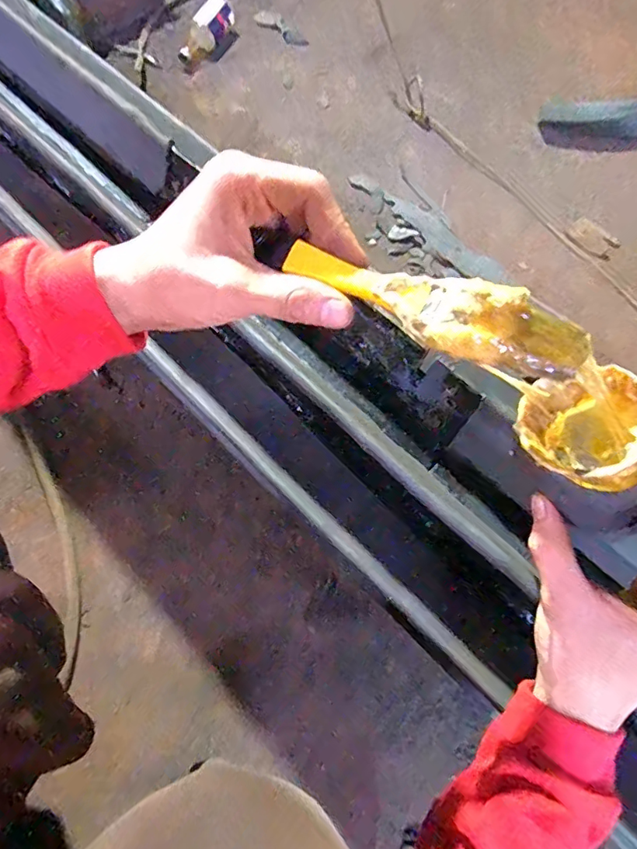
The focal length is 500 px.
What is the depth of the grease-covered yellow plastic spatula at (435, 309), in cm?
22.3
